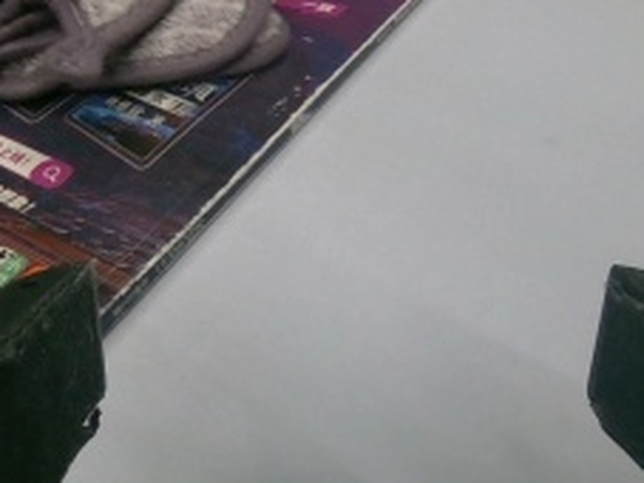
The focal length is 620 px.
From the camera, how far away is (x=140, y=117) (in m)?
0.196

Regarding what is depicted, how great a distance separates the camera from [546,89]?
0.222 meters

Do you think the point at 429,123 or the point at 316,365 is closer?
the point at 316,365

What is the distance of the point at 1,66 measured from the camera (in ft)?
0.636

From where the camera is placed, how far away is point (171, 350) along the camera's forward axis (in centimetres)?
14.3

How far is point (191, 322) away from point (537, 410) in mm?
83

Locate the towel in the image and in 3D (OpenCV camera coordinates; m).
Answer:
(66, 4), at (-0.078, -0.072, 0.187)

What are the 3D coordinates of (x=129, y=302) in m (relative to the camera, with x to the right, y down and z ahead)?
(-0.048, 0.015, 0.151)

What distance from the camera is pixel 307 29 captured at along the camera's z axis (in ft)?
0.769

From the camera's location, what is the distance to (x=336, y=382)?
13.9 centimetres

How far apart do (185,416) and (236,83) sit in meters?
0.120

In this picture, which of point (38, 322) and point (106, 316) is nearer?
point (38, 322)

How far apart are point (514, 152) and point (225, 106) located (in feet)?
0.305

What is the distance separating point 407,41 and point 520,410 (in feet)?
0.503

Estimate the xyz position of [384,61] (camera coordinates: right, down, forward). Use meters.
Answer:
(0.022, -0.065, 0.230)

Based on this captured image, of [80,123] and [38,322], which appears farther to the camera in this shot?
[80,123]

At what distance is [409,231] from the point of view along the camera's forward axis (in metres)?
0.172

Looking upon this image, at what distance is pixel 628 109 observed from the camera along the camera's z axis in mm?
216
